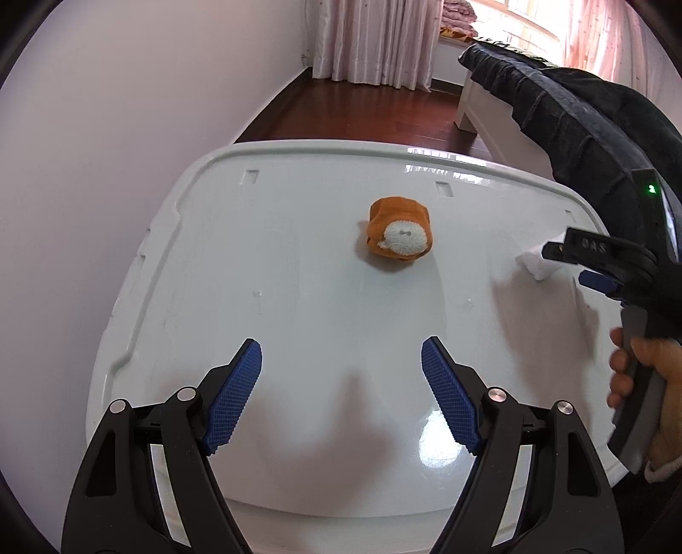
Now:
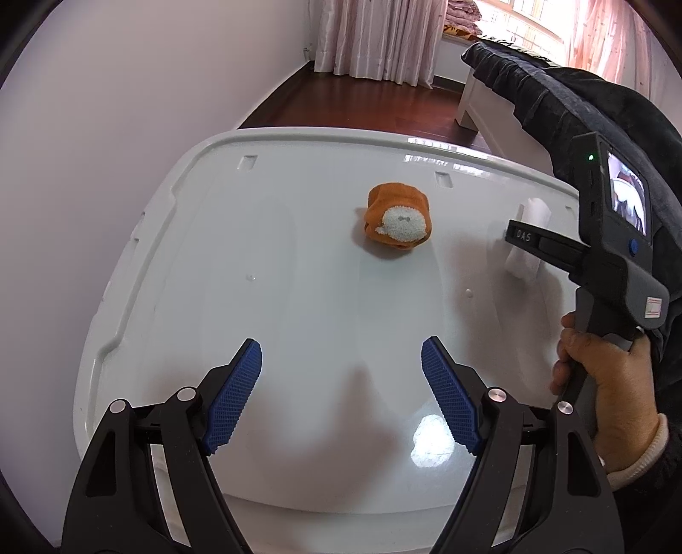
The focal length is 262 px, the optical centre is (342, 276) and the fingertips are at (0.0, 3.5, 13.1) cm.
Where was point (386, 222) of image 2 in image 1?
[388, 237]
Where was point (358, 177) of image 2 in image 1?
[359, 190]
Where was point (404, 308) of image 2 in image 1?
[407, 318]
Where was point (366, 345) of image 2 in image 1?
[368, 353]
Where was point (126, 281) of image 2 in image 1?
[135, 297]
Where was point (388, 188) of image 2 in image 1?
[390, 203]
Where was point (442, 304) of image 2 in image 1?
[445, 312]
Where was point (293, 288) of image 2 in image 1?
[297, 301]
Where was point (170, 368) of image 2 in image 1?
[179, 379]
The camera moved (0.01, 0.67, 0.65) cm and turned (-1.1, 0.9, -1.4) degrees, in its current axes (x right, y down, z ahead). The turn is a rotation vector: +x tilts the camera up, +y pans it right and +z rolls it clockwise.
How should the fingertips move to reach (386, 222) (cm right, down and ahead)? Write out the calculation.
In image 1: (388, 237)
Lens distortion: small
Without the rotation = (388, 237) rotated by (1.1, -0.9, 1.4) degrees = (385, 233)
Disparity in y = 233 − 222 = 11 px
Pixels from centre = 233 − 276 = -43 px
Depth = (focal length × move down − pixels from centre × move ahead) ÷ disparity = (262 × 0.67 − (-43) × 0.65) ÷ 11 = (175.54 − (-27.95)) ÷ 11 = 203.49 ÷ 11 = 18.5 cm
Right of the camera = (x − centre x) × depth ÷ focal length = (386 − 342) × 18.5 ÷ 262 = 3.1 cm
Down from the camera = (y − centre y) × depth ÷ focal length = (222 − 276) × 18.5 ÷ 262 = -3.8 cm
From the fingertips = (right, down, depth) − fingertips = (3.1, -3.8, 18.5) − (0.0, 3.5, 13.1) = (3.1, -7.3, 5.4) cm
Between the fingers? no
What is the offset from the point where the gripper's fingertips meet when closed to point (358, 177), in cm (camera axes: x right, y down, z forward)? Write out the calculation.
In image 1: (359, 190)
Lens distortion: small
Without the rotation = (359, 190) rotated by (1.1, -0.9, 1.4) degrees = (357, 185)
Disparity in y = 185 − 177 = 8 px, too small to triangulate
Estimated depth ≈ 26.0 cm
Right of the camera ≈ 1.6 cm
Down from the camera ≈ -10.4 cm
From the fingertips = (right, down, depth) − fingertips = (1.6, -10.4, 26.0) − (0.0, 3.5, 13.1) = (1.6, -13.9, 12.9) cm
Between the fingers? no
